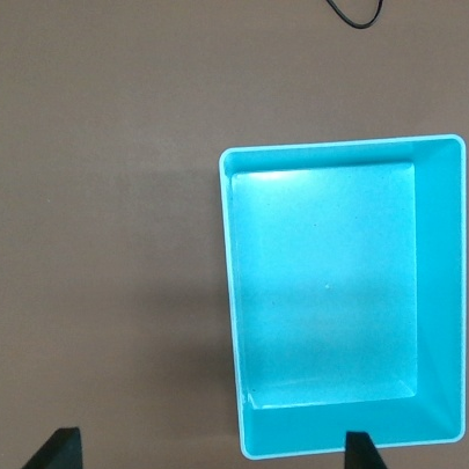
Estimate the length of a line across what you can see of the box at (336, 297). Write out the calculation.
Physical size ≈ 25.9 cm
Edge pixels: (230, 304), (465, 289)
Apparent size = √((465 - 230)² + (304 - 289)²) = 235 px
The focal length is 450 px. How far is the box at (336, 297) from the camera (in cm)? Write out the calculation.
Distance from the camera = focal length · physical size / apparent size = 450 · 25.9 / 235 = 49.6 cm
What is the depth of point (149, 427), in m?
0.565
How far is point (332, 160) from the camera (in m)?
0.505
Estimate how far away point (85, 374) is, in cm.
55.4
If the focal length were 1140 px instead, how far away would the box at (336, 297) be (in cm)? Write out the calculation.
Distance from the camera = focal length · physical size / apparent size = 1140 · 25.9 / 235 = 125.6 cm
